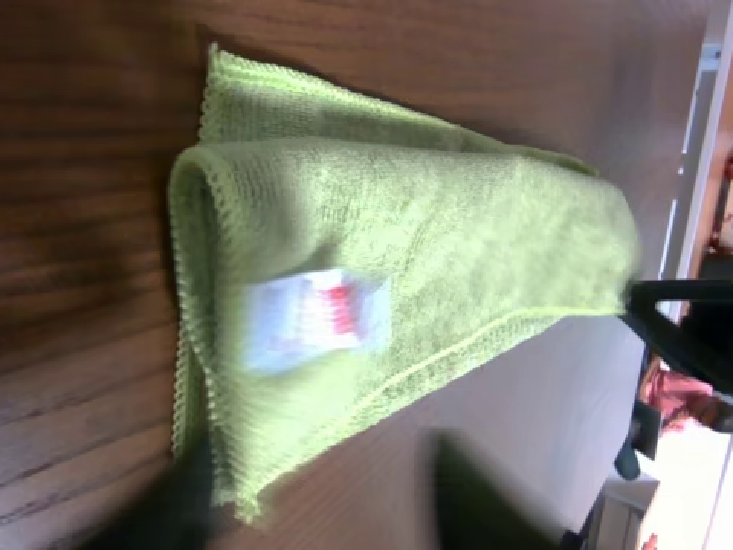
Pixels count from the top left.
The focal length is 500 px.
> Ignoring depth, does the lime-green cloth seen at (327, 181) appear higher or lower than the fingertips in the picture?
higher
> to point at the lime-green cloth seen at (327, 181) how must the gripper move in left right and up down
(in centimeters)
0.3 right and 3.8 up
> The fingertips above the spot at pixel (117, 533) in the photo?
yes
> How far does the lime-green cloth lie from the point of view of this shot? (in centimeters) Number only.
12.9
